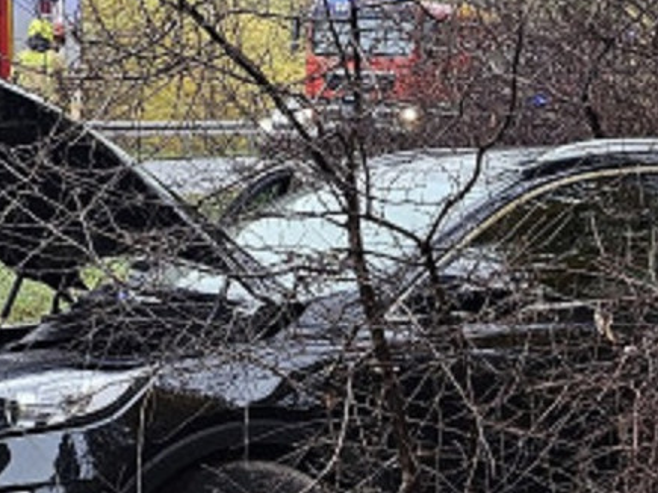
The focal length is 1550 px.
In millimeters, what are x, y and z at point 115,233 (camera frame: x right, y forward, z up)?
(-618, 4544, 36)

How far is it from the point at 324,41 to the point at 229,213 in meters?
0.71

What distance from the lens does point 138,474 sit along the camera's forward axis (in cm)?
456

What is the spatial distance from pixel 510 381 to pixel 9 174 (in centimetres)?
197

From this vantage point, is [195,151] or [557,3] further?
[557,3]

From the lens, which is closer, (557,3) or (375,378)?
(375,378)

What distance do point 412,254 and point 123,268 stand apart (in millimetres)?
878

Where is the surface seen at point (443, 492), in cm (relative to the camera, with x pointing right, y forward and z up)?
(33, 441, -70)

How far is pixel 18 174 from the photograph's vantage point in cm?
486

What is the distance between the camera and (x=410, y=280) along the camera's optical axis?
438cm

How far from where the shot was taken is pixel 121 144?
494 cm

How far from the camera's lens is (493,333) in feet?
14.2

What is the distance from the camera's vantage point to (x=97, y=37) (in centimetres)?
457

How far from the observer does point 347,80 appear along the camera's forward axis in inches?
171

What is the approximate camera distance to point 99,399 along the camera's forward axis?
183 inches

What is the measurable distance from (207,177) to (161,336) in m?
0.50

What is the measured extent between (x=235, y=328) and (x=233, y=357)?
9 centimetres

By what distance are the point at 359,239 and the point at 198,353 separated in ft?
1.94

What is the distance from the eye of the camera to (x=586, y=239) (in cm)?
459

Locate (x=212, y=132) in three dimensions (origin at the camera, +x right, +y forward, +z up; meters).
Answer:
(-0.35, 4.78, 0.35)

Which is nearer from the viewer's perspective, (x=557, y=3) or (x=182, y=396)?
(x=182, y=396)
